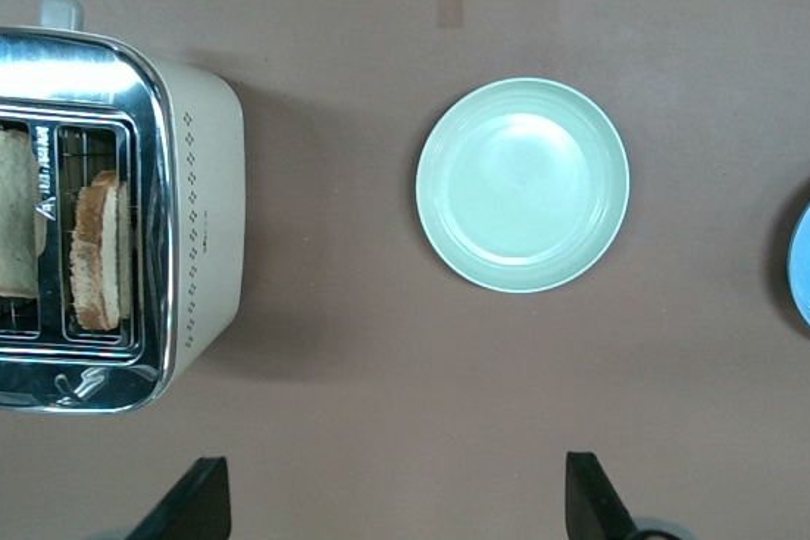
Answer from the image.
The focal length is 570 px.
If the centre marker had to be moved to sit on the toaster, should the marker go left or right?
Left.
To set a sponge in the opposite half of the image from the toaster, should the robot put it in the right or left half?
Right.
